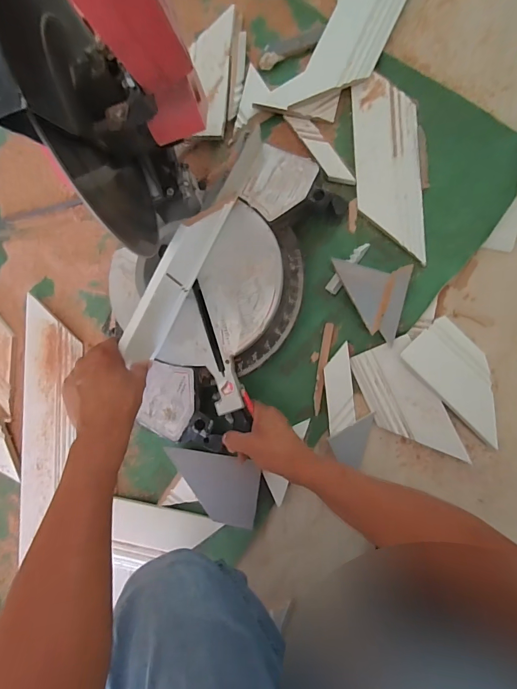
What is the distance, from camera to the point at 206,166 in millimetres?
637

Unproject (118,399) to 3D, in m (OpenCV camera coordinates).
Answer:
(-0.149, 0.059, 0.395)

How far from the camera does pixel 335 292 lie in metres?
0.588

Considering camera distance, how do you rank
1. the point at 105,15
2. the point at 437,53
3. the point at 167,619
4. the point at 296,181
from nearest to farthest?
the point at 105,15 < the point at 167,619 < the point at 296,181 < the point at 437,53

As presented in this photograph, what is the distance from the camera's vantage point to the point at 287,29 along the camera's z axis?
25.77 inches

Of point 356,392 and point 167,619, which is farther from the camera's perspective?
point 356,392

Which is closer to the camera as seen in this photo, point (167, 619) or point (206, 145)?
point (167, 619)

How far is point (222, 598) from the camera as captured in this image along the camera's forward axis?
15.01 inches

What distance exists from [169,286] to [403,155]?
0.425 meters

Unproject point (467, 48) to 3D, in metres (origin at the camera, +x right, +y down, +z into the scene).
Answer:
(0.343, -0.485, 0.607)

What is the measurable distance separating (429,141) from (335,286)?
27.1 centimetres

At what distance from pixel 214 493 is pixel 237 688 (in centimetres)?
24.4

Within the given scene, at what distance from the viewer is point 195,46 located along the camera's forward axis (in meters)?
0.642

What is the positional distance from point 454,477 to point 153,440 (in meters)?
0.467

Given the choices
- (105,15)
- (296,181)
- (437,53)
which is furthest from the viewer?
(437,53)

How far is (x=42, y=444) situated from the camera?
0.613 m

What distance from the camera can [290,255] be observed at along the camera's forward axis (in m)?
0.555

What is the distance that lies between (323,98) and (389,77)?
0.109 meters

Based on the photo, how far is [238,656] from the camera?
34.8cm

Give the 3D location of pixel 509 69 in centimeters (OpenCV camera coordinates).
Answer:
(39.7, -43.6, 58.6)

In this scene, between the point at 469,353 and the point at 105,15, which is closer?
the point at 105,15

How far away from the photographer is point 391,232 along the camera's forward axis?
581mm

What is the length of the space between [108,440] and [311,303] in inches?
14.33
